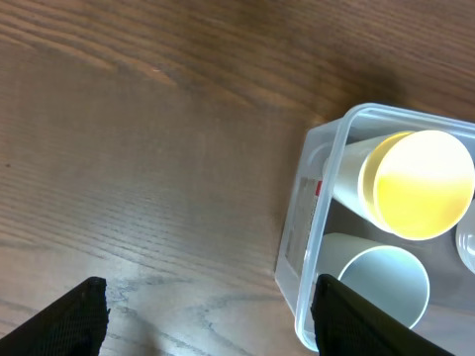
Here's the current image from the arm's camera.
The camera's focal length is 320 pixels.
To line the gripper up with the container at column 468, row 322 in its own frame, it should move 12 in to the right and 9 in down.
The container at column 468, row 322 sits 16 in from the gripper's fingertips.
